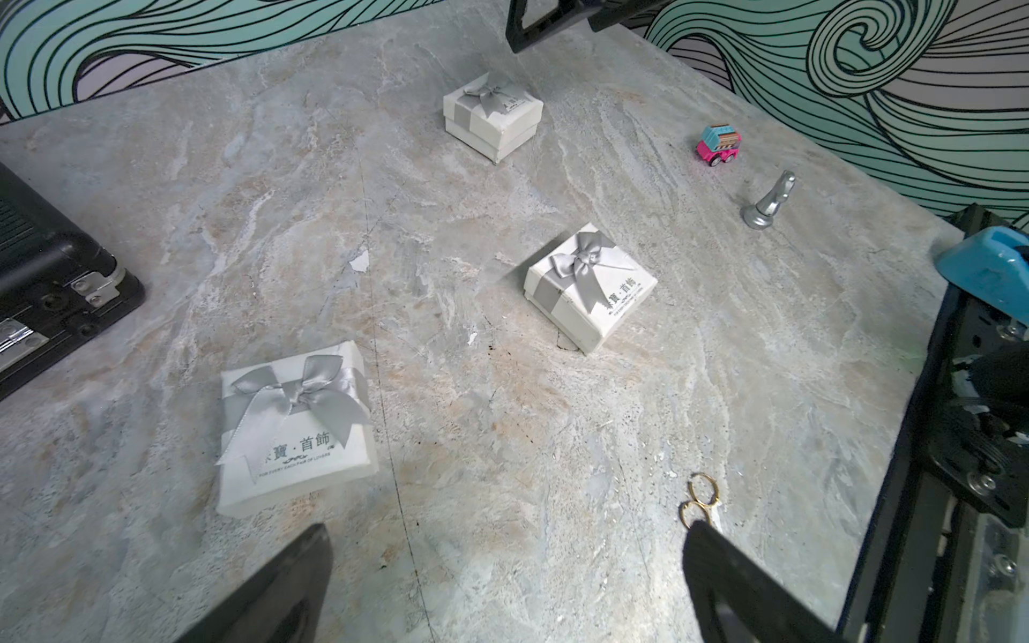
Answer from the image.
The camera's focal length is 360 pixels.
Q1. I'm about to grab the box located at <587, 284>. How wide is it?
A: 7.2 cm
B: 14.5 cm
A1. A: 7.2 cm

Q2. What's the camera's distance to the bow located at <491, 92>?
A: 71.4 cm
B: 37.0 cm
A2. B: 37.0 cm

Q3. For the small pink-and-teal toy car located at <720, 141> and the box located at <587, 284>, which is farther from the camera?
A: the small pink-and-teal toy car
B: the box
A3. A: the small pink-and-teal toy car

Q4. What distance is there between the box located at <587, 284> and the bow located at <491, 92>?
A: 12.9 cm
B: 41.8 cm
C: 23.2 cm
A4. C: 23.2 cm

